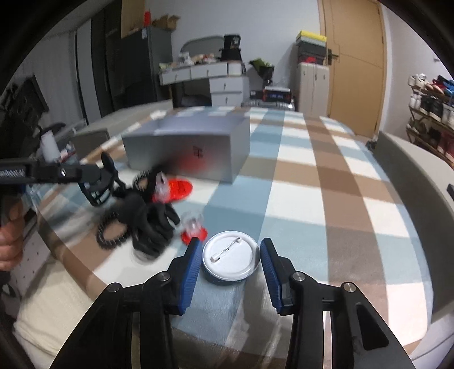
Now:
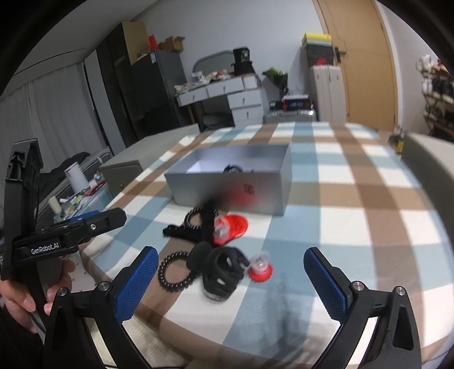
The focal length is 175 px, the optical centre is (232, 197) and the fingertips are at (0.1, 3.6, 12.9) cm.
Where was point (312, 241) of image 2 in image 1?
[258, 212]
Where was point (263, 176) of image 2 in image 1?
[212, 138]
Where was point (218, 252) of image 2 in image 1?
[149, 204]
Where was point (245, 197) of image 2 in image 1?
[194, 162]
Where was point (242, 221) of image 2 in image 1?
[187, 185]
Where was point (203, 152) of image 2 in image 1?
[165, 120]
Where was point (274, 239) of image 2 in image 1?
[216, 206]
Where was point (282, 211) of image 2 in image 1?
[230, 179]
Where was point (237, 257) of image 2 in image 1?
[164, 210]
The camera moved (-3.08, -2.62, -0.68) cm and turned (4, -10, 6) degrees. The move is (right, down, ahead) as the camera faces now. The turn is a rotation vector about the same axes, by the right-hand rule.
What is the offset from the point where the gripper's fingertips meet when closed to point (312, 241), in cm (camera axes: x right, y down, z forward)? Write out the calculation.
In image 1: (258, 212)
Lens distortion: too large to triangulate
Depth ≈ 17.4 cm
Right of the camera ≈ 8.8 cm
Down from the camera ≈ 4.9 cm
From the fingertips = (right, down, depth) − fingertips = (8.8, 4.9, 17.4) − (0.1, 3.6, 12.9) = (8.7, 1.3, 4.5) cm
Between the fingers? no
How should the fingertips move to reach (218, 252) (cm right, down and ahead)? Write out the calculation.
In image 1: (149, 204)
Lens distortion: too large to triangulate
Depth ≈ 14.8 cm
Right of the camera ≈ -1.2 cm
Down from the camera ≈ 4.9 cm
From the fingertips = (right, down, depth) − fingertips = (-1.2, 4.9, 14.8) − (0.1, 3.6, 12.9) = (-1.3, 1.3, 1.9) cm
Between the fingers? no
